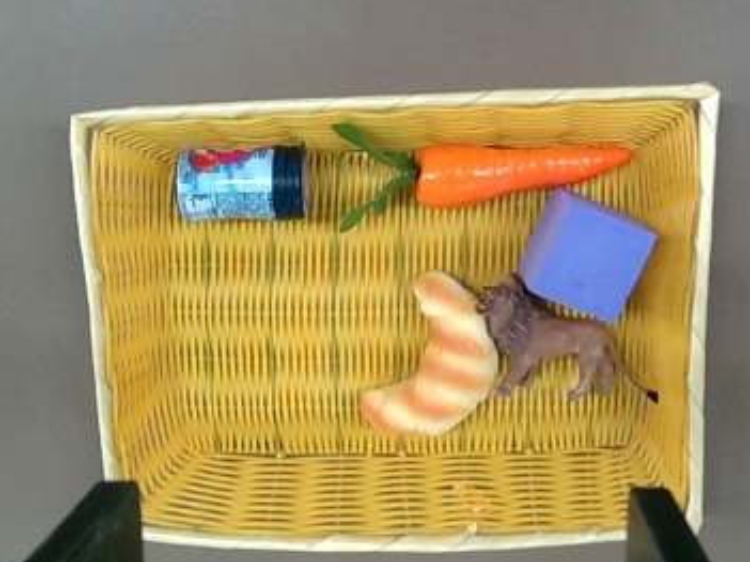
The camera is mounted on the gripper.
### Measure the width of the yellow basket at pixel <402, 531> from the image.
38.3 centimeters

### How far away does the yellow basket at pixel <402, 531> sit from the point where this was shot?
53.8 centimeters

